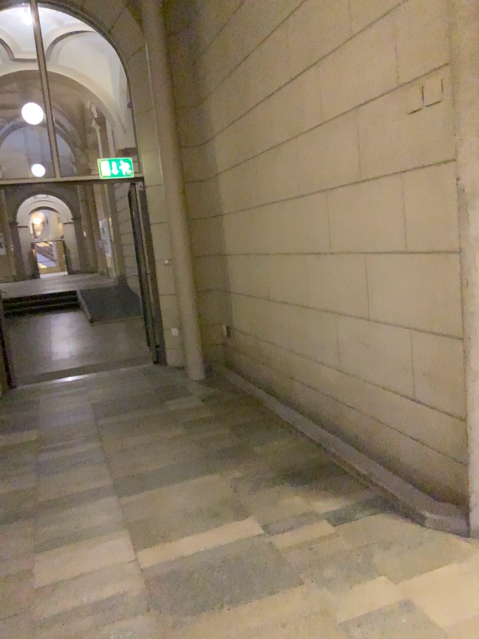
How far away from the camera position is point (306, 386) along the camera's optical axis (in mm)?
4074

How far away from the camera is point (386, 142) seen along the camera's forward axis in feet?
9.06

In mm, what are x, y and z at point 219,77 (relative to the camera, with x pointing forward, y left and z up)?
(4953, 175, 2185)

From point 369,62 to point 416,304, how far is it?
1.30 metres

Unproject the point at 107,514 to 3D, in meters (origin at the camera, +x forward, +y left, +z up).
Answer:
(2.85, 0.70, -1.08)

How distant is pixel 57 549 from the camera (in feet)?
8.38

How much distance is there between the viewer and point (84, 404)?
15.9ft

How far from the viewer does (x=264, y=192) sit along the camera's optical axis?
4320mm

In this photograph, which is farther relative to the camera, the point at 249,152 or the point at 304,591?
the point at 249,152

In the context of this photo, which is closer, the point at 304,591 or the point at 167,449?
the point at 304,591

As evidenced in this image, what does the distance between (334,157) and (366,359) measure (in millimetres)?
1252

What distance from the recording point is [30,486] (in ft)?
10.7

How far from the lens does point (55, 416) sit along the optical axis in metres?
4.55

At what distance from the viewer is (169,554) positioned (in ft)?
7.96

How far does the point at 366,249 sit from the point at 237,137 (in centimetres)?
216

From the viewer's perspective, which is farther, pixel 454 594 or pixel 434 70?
pixel 434 70

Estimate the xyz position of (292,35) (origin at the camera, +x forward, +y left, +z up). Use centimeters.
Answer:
(354, -36, 184)

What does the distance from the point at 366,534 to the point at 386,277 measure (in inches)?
52.3

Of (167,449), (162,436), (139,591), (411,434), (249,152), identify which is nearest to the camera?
(139,591)

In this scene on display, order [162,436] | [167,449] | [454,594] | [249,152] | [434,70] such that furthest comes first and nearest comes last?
[249,152], [162,436], [167,449], [434,70], [454,594]

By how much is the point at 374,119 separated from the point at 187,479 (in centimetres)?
229

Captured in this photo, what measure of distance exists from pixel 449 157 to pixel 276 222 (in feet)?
6.42

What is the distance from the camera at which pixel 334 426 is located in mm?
3699
